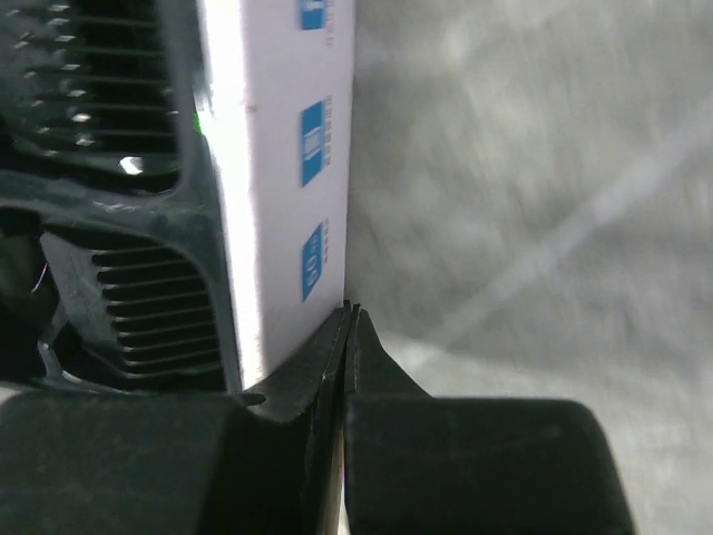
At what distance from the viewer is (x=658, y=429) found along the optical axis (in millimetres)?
149

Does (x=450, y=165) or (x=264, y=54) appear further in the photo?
(x=450, y=165)

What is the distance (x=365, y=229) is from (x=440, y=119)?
1.57 inches

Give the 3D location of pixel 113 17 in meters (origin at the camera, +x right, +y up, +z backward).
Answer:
(-0.046, 0.045, -0.079)

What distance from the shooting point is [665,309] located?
0.416 feet

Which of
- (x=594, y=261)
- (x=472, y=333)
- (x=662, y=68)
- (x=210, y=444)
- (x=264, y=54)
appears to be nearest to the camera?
(x=210, y=444)

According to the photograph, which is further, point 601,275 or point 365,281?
point 365,281

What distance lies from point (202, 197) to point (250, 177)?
0.66 inches

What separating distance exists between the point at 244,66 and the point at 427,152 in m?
0.06

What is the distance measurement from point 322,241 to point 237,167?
0.04m

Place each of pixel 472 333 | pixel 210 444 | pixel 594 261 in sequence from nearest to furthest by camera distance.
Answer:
pixel 210 444 → pixel 594 261 → pixel 472 333

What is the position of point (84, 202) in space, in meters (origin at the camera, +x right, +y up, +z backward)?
(-0.060, 0.014, -0.093)

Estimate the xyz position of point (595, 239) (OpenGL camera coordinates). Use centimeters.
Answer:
(6.5, 0.7, -12.2)

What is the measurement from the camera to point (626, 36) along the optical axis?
9.7 cm

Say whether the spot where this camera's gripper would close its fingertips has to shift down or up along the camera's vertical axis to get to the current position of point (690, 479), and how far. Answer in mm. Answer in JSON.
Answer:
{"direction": "down", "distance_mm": 59}

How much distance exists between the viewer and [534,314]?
0.454ft

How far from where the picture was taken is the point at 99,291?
0.11m

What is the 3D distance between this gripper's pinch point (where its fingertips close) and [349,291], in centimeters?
1.0

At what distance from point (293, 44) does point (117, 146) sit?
0.138ft

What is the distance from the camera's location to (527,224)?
124mm

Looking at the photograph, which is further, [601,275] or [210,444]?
[601,275]

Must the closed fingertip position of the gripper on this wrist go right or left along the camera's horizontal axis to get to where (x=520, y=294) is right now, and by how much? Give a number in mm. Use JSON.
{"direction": "right", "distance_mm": 54}

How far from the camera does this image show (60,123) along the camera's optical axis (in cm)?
8.8

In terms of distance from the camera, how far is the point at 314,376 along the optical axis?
0.292 feet

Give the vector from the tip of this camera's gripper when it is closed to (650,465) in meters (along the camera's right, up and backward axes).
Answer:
(0.110, -0.055, -0.009)

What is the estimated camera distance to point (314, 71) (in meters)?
0.09
